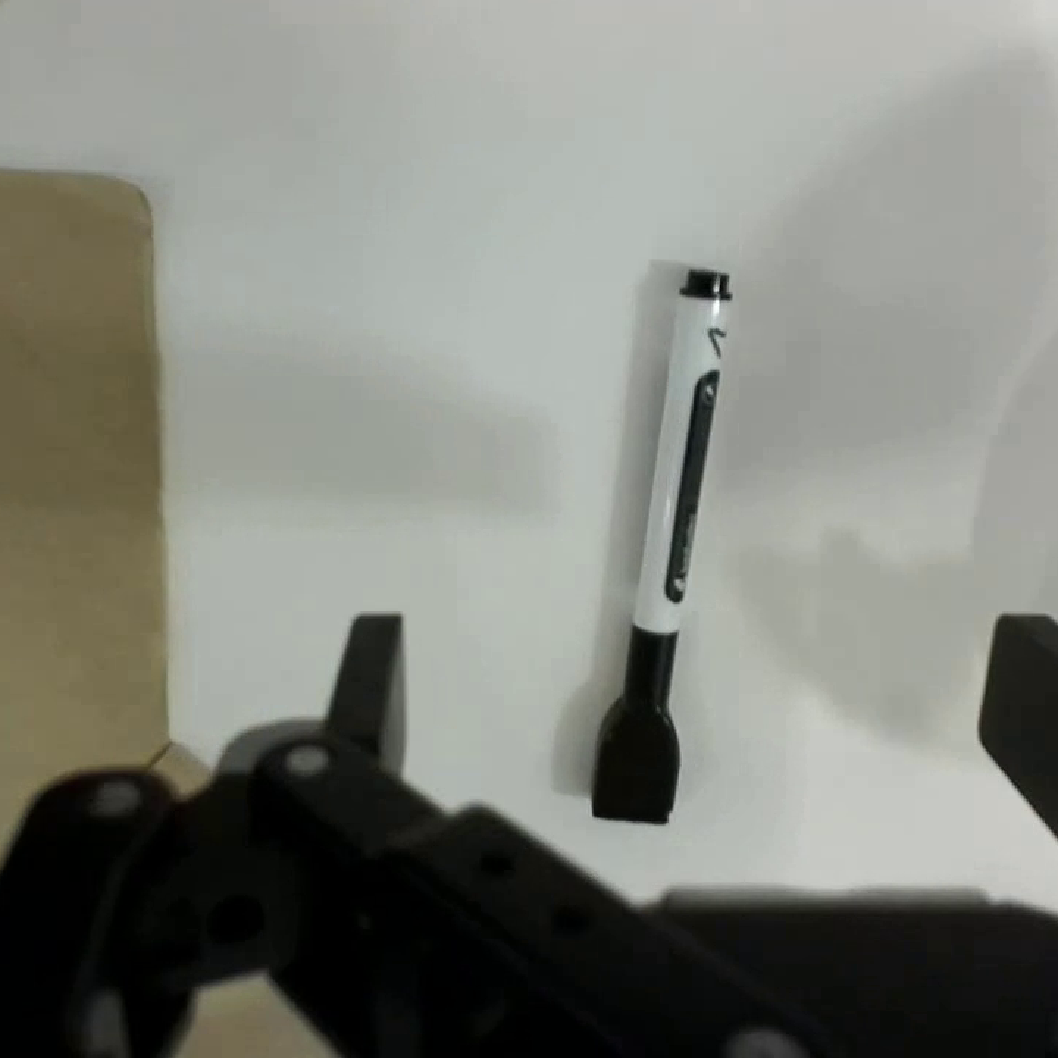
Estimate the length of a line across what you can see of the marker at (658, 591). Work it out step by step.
Physical size ≈ 12.0 cm
Edge pixels: (630, 821), (699, 269)
Size in the image = √((699 − 630)² + (821 − 269)²) = 556 px
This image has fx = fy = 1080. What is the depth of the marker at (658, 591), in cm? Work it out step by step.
Depth = focal length × physical size ÷ size in the image = 1080 × 12.0 ÷ 556 = 23.3 cm
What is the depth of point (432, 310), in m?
0.217
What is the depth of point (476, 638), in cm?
23.7
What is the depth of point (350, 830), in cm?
10.1
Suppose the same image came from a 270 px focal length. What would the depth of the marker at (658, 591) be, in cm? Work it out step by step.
Depth = focal length × physical size ÷ size in the image = 270 × 12.0 ÷ 556 = 5.8 cm
